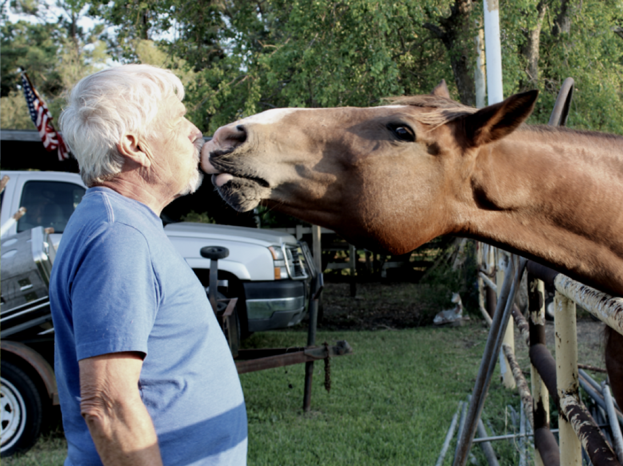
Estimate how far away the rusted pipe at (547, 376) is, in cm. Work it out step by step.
Endpoints: (529, 347), (559, 399)
True span ≈ 27.8 cm
Apparent span = √((559 - 529)² + (399 - 347)²) = 60 px
Focal length ≈ 500 px
Depth = focal length · true span / apparent span = 500 · 27.8 / 60 = 231.7 cm
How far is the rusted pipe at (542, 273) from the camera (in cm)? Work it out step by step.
Endpoints: (526, 266), (554, 279)
True span ≈ 13.9 cm
Apparent span = √((554 - 526)² + (279 - 266)²) = 31 px
Depth = focal length · true span / apparent span = 500 · 13.9 / 31 = 224.2 cm
